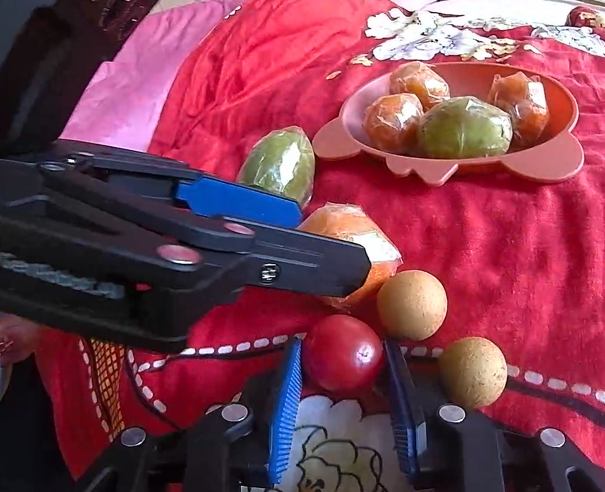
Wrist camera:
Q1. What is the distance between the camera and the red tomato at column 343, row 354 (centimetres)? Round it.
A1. ~11 cm

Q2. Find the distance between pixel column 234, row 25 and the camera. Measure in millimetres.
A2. ~377 mm

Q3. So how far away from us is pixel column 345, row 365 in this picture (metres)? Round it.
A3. ~0.10 m

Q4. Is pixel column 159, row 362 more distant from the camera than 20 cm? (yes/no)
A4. no

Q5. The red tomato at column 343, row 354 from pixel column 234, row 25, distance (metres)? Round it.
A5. ~0.44 m

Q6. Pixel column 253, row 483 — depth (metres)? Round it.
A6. ~0.06 m

